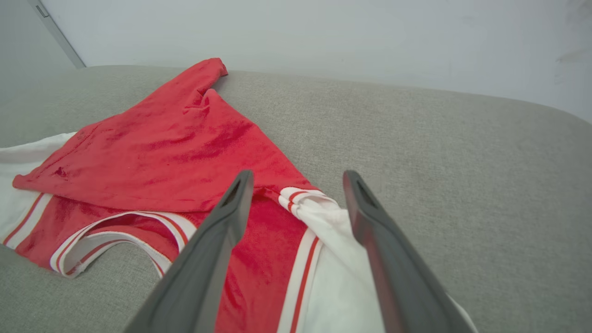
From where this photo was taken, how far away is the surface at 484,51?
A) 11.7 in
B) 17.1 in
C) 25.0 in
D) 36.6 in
B)
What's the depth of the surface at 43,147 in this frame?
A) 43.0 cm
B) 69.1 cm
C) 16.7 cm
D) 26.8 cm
D)
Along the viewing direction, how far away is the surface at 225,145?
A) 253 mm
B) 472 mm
A)
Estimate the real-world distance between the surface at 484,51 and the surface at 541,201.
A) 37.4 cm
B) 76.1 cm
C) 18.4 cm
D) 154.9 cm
A)
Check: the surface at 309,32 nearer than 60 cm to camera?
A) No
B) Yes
B)
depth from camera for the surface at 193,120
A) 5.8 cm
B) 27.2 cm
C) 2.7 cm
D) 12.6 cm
B)
